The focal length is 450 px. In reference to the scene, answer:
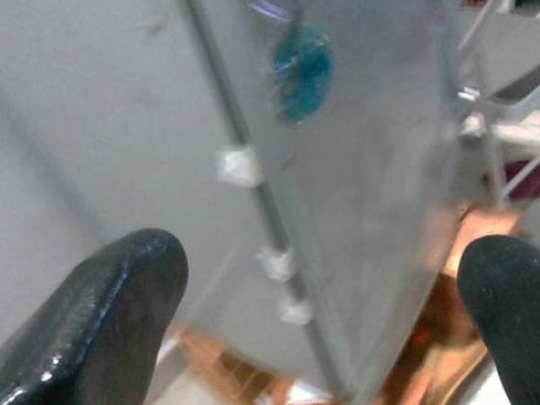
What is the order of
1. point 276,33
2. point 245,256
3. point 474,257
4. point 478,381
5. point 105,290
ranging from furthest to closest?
1. point 478,381
2. point 245,256
3. point 276,33
4. point 474,257
5. point 105,290

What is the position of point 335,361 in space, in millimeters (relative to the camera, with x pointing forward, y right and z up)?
(502, 75, -182)

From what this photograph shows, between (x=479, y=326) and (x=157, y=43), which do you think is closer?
(x=479, y=326)

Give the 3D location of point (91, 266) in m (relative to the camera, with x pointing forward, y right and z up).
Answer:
(0.074, -0.029, -0.010)

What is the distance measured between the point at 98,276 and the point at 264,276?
1.251 feet

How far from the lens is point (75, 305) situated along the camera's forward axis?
65 millimetres

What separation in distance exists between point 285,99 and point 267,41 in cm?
4.2

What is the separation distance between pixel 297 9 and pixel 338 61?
6.6 centimetres

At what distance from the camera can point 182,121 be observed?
350mm

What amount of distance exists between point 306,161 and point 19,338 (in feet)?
0.98

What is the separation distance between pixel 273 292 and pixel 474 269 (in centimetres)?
37.8

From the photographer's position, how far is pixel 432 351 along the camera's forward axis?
824mm

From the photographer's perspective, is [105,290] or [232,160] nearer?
[105,290]

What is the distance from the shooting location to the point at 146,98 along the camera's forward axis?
363 millimetres

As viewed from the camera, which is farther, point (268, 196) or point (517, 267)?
point (268, 196)

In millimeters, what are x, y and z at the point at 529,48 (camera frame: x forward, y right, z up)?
(871, 515, 307)

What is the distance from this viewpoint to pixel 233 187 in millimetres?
368

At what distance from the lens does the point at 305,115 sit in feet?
1.10

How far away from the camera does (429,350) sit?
82.8cm

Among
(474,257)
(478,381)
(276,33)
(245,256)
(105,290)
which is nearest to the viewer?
(105,290)

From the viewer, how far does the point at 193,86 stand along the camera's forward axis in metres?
0.31

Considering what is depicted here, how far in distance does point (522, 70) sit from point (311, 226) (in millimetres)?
671

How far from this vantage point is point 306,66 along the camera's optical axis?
32.4 cm
